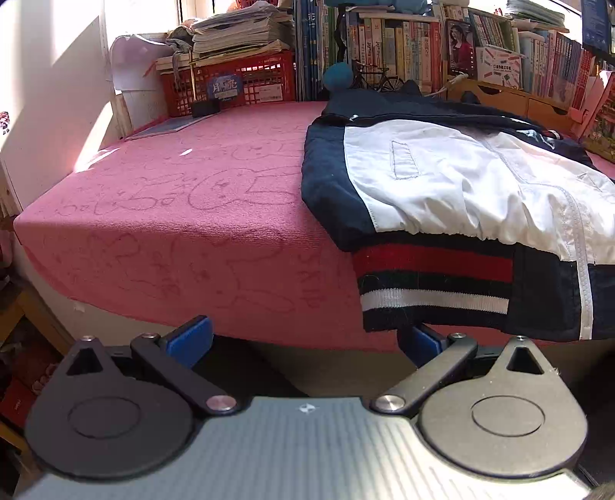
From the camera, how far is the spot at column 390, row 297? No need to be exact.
15 centimetres
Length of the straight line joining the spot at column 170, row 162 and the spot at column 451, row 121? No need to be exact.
39 centimetres
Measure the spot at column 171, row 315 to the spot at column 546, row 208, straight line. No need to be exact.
33 centimetres
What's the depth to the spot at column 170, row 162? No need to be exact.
33 centimetres
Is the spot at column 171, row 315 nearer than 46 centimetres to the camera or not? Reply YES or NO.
YES
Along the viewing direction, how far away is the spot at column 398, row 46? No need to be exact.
56 centimetres
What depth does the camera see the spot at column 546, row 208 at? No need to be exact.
14 centimetres
